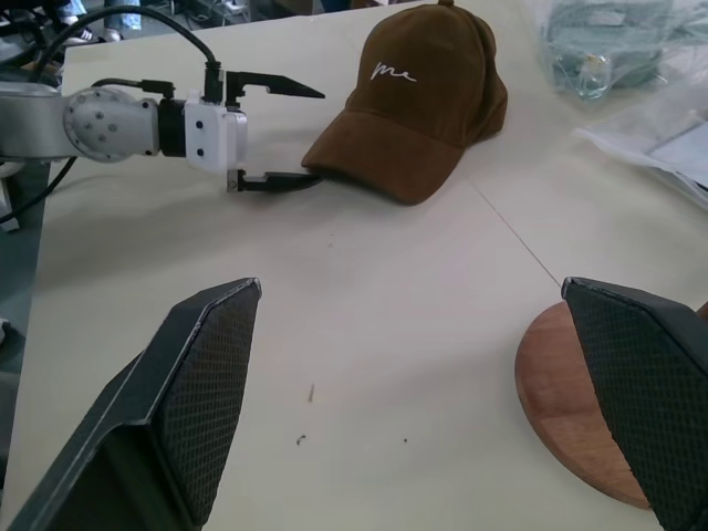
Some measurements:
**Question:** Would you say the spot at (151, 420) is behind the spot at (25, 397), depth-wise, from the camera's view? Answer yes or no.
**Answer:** No

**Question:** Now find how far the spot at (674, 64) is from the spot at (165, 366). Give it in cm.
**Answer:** 63.7

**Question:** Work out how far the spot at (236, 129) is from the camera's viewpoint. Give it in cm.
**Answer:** 34.6

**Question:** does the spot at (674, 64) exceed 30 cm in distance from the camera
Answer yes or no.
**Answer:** Yes

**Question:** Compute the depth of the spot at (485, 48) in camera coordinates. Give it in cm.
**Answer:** 45.0

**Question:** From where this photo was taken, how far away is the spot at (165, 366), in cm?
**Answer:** 6.3

